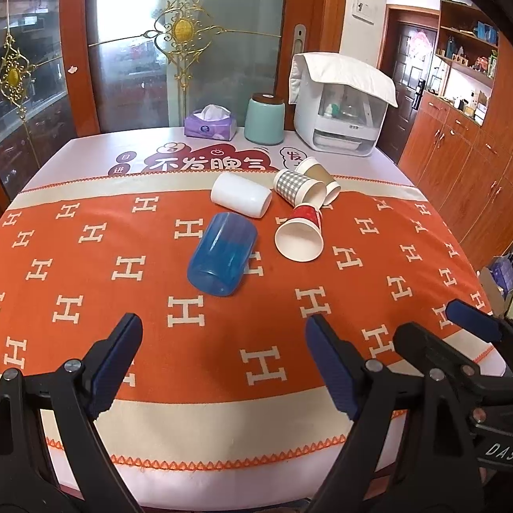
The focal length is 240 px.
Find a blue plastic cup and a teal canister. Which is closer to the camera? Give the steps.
Blue plastic cup: pixel (219, 261), depth ≈ 29.8 cm
Teal canister: pixel (265, 113), depth ≈ 57.1 cm
Comparison: 29.8 < 57.1
Closer: blue plastic cup
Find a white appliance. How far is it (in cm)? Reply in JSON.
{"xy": [341, 97], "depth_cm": 53.5}
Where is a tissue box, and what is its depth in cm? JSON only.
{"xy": [223, 129], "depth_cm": 62.1}
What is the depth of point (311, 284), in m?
0.34
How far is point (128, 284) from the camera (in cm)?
32.6
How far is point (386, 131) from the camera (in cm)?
259.6
